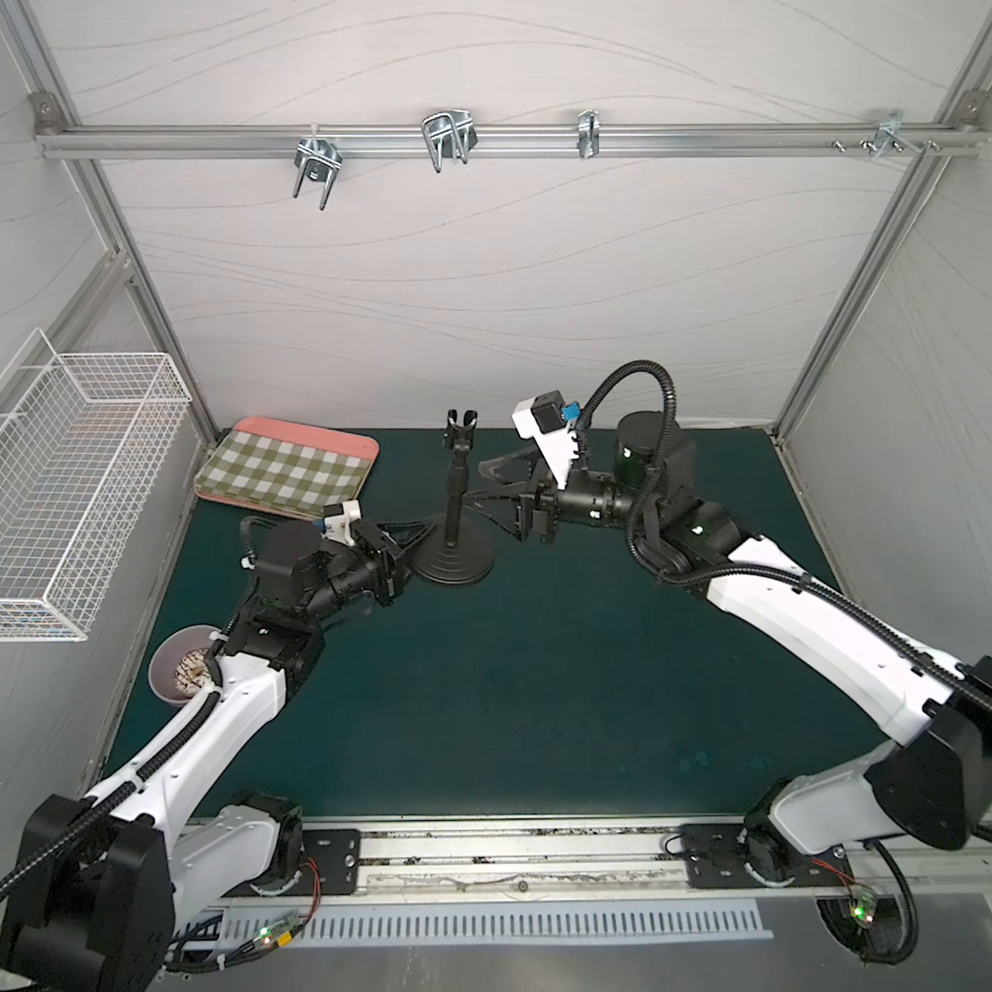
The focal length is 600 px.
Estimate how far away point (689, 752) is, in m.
0.846
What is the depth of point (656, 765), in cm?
83.4
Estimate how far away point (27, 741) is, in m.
0.760
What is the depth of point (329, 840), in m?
0.767
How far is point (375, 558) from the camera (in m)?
0.686
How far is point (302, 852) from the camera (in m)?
0.753
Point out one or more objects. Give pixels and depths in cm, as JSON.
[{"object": "black round stand base", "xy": [444, 566], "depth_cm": 72.4}, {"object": "white wire basket", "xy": [28, 520], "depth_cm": 70.4}, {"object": "aluminium base rail", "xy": [394, 866], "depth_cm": 76.8}]
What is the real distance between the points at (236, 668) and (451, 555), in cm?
27.2
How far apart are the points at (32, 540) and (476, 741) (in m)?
0.612
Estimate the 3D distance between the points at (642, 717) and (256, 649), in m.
0.558
